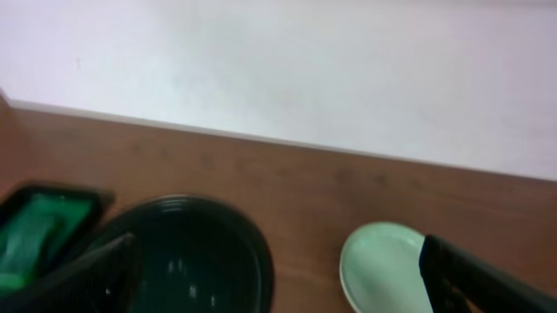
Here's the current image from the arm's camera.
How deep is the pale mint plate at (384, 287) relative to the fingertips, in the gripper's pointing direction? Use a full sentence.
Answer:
Counting only the direction the gripper points, the pale mint plate at (384, 287) is ahead of the jaw tips by 0.26 meters.
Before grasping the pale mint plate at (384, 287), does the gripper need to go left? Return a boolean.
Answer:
false
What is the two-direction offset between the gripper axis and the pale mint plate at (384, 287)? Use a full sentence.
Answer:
The sideways and vertical offset from the gripper's axis to the pale mint plate at (384, 287) is 0.17 meters right and 0.31 meters down.
